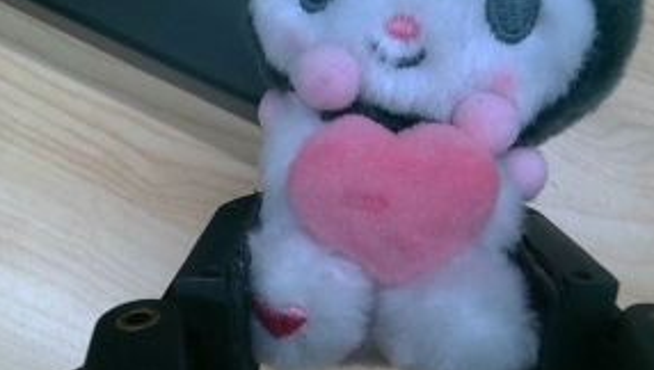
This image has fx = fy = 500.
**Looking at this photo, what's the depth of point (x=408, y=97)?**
In camera coordinates, point (x=408, y=97) has a depth of 6.6 centimeters.

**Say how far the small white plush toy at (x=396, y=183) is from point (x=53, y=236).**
Straight-line distance, the small white plush toy at (x=396, y=183) to point (x=53, y=236): 16.4 centimeters.

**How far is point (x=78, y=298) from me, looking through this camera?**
The range from the camera to point (x=78, y=298) is 17.9 centimeters.

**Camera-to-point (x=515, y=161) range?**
The depth of point (x=515, y=161) is 7.4 centimeters.

